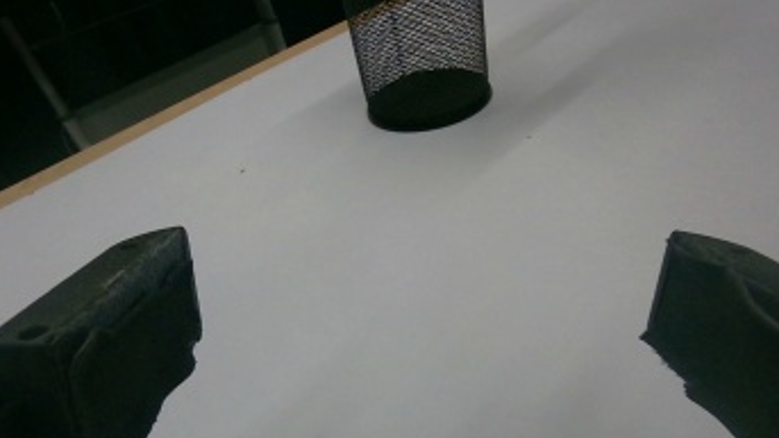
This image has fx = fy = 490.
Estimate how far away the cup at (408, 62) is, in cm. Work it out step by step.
True span: about 7.7 cm
Endpoints: (360, 66), (484, 56)
Span in pixels = sqrt((484 - 360)^2 + (66 - 56)^2) = 124 px
Distance = focal length * true span / span in pixels = 490 * 7.7 / 124 = 30.4 cm
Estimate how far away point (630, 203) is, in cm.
21.7
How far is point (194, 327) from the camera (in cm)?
9.1
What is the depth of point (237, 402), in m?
0.179
